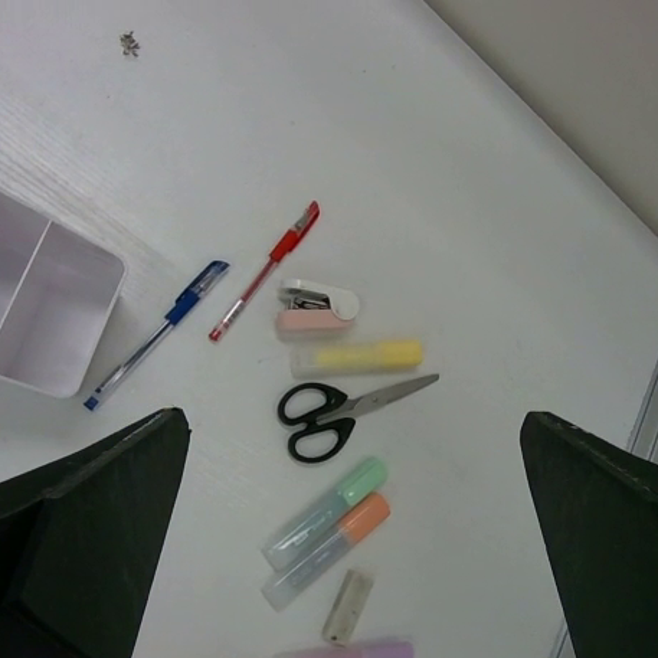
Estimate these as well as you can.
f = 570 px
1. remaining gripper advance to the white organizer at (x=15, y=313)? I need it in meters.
Around 0.140 m.
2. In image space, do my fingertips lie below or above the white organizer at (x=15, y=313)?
Below.
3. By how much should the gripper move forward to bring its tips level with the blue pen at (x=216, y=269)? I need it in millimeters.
Around 251 mm.
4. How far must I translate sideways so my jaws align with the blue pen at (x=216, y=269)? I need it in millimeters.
Left 107 mm.
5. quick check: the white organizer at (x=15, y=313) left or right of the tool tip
Left.
